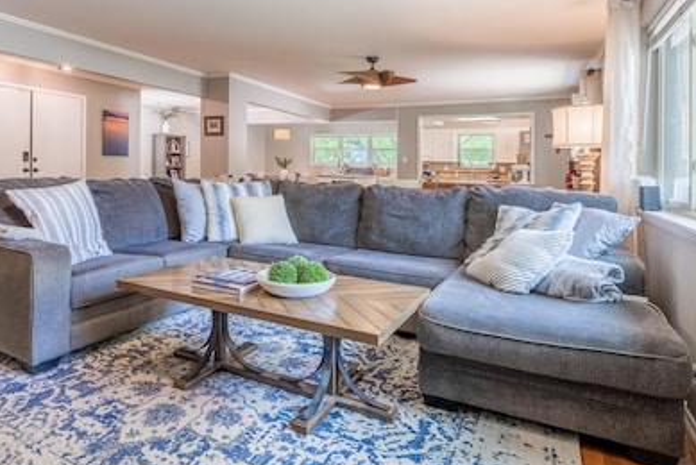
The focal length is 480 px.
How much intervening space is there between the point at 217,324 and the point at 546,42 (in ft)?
15.2

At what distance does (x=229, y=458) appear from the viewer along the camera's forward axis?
68.6 inches

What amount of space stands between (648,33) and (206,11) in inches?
128

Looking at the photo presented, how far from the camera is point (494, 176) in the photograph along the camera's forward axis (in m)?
11.0

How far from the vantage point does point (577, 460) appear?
1.97m

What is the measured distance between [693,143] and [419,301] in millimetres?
1702

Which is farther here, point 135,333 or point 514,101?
point 514,101

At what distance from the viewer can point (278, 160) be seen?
10.7m

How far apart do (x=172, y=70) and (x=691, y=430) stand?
19.4 feet

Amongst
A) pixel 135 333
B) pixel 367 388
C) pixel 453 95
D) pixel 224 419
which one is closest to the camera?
pixel 224 419

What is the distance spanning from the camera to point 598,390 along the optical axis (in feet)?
6.50

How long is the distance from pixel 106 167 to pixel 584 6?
5919mm

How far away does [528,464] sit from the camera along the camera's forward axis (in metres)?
1.91

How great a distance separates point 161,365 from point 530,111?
8.39 m

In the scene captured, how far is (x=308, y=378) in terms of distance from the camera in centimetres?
237

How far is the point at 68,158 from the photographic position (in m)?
5.80

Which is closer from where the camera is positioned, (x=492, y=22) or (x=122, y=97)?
(x=492, y=22)

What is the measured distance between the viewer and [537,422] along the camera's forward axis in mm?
2171

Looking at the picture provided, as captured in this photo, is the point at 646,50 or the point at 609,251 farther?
the point at 646,50

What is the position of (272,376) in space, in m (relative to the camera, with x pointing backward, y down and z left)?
(-2.32, 0.67, 0.37)

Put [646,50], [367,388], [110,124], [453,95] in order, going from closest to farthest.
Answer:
1. [367,388]
2. [646,50]
3. [110,124]
4. [453,95]

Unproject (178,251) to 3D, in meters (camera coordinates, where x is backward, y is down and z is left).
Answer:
(-3.16, 0.13, 1.18)

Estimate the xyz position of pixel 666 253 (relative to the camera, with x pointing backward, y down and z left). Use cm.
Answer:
(-264, 8, -151)
